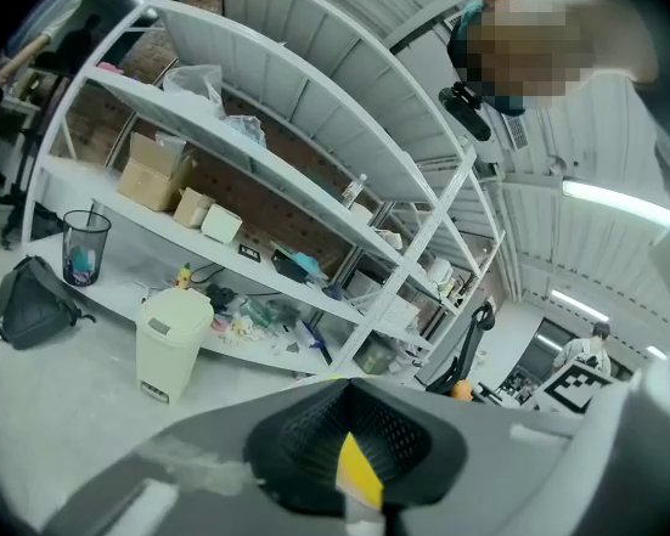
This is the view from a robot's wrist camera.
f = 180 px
**Question:** What's the distance to the spot at pixel [405, 133] from the camera position in centimeters?
**Answer:** 112.8

**Question:** What's the z-distance of the spot at pixel [424, 374] from the camera in centimeters?
**Answer:** 198.4

**Question:** Which is farther away in this picture, the spot at pixel [473, 336] or the spot at pixel [325, 268]?
**Answer:** spot at pixel [325, 268]

**Question:** How far from the camera would you say the spot at pixel [254, 336] is in centimeters?
**Answer:** 90.8

**Question:** Not the pixel distance, the real one: how far is the spot at pixel [265, 136] from the spot at pixel [254, 336] in centimeters?
**Answer:** 128.5

**Question:** Checking: how far is the spot at pixel [424, 374] from the spot at pixel [325, 268] in centimeters?
**Answer:** 190.5

**Question:** I want to know how far the spot at pixel [234, 179] is from the camera. Give it in centimeters.
**Answer:** 109.7

**Question:** What is the depth value of the spot at pixel [265, 136] in centimeters?
**Answer:** 109.5

